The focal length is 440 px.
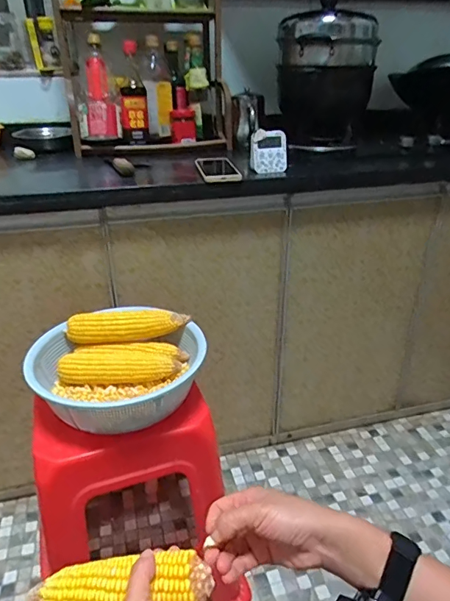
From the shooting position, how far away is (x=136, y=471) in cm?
73.2

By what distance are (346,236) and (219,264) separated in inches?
12.39

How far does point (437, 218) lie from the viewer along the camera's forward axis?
3.627 feet

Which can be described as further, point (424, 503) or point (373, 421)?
point (373, 421)

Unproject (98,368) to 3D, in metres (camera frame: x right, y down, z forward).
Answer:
(-0.219, 0.117, 0.764)

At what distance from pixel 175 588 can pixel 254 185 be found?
742 millimetres

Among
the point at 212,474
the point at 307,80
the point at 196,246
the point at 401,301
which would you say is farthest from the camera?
the point at 401,301

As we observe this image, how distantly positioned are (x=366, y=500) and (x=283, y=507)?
2.796ft

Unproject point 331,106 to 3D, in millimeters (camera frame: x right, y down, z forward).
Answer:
(259, -470, 1074)

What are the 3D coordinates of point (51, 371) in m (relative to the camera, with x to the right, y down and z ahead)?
(-0.302, 0.124, 0.772)

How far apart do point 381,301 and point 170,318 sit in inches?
25.40

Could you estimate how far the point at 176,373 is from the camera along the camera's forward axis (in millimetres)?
789

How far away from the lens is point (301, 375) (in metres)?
1.227

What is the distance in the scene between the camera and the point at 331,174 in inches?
38.88

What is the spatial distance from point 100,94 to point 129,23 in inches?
7.57

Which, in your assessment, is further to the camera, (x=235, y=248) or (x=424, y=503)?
(x=424, y=503)

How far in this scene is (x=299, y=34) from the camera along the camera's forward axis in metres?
1.078

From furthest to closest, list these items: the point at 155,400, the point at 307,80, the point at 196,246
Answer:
the point at 307,80 → the point at 196,246 → the point at 155,400

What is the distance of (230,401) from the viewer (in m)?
1.216

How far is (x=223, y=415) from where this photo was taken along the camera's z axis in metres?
1.232

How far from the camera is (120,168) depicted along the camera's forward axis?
0.905m

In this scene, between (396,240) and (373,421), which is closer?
(396,240)

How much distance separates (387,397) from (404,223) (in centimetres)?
56.1
